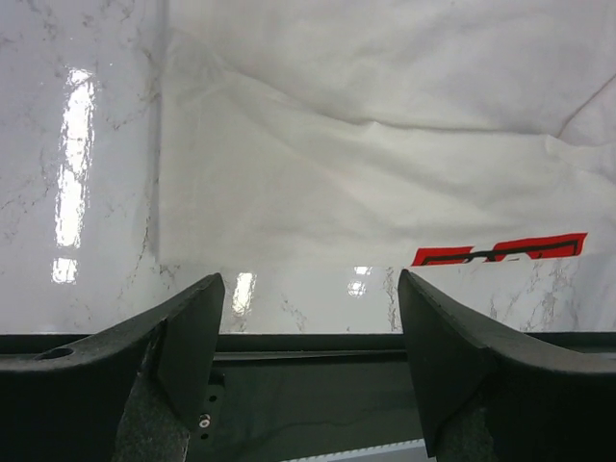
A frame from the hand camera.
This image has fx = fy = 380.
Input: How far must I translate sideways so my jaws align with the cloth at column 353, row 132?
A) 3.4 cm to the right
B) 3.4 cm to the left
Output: A
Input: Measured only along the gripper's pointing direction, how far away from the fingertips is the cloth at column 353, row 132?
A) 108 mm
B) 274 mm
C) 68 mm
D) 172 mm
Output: D
